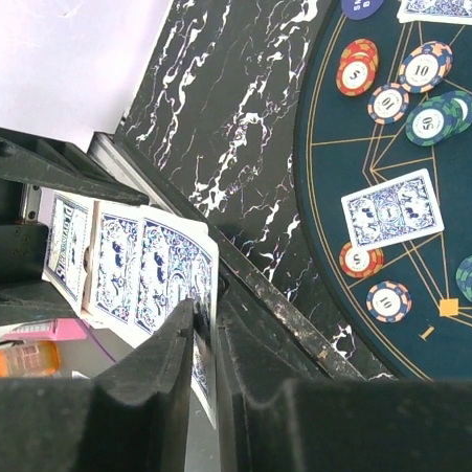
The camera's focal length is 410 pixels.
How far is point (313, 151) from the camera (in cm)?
47.3
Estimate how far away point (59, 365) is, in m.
0.91
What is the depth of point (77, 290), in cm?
23.2
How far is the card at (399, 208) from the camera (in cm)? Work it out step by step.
Physical size ≈ 8.7 cm
Opposite edges: (347, 223), (435, 199)
Size in the image = sqrt((435 - 347)^2 + (223 - 199)^2) = 91 px
Distance from the camera = focal length * physical size / size in the image = 410 * 8.7 / 91 = 39.2 cm
